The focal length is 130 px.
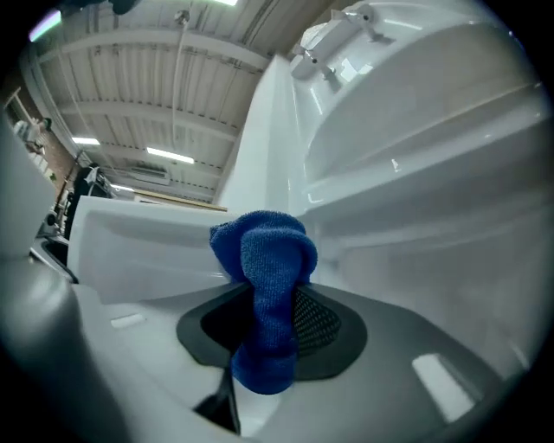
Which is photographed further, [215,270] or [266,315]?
[215,270]

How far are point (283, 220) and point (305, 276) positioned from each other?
0.153ft

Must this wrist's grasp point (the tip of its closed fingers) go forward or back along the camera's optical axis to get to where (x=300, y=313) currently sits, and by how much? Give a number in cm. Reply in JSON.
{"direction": "back", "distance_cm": 2.7}

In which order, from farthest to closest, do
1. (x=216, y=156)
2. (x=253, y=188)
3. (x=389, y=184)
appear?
(x=216, y=156), (x=253, y=188), (x=389, y=184)

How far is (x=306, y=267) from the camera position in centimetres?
9.5

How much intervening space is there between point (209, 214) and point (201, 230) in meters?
0.021

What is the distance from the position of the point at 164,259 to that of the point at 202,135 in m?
3.589

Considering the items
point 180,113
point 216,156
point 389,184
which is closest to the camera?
point 389,184

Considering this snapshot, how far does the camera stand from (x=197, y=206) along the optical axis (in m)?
1.109

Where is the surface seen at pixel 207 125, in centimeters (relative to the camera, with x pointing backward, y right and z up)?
(-231.3, -143.9, 197.8)

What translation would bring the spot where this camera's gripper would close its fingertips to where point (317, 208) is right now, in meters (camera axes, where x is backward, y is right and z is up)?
(-0.011, 0.047, 0.061)

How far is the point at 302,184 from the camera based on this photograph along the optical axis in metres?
0.131

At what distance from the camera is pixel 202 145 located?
293.4cm

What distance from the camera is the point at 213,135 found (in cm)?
254.9

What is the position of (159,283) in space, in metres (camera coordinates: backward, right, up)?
(-0.116, -0.134, -0.077)

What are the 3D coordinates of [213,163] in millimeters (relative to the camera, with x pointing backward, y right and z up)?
(-3625, -1848, 1660)

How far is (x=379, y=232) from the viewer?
0.327 feet

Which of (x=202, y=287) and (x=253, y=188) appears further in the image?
(x=253, y=188)

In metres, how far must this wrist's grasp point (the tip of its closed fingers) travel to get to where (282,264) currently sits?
0.031

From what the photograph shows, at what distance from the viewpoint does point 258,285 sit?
0.085 metres

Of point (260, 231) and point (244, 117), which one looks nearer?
point (260, 231)

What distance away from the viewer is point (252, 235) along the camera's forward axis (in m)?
0.094

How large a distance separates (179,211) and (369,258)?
0.620ft

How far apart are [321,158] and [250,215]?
77mm

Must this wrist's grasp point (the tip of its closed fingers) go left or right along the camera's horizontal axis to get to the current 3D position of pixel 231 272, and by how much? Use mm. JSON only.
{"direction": "left", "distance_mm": 28}

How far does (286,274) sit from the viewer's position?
0.086 m
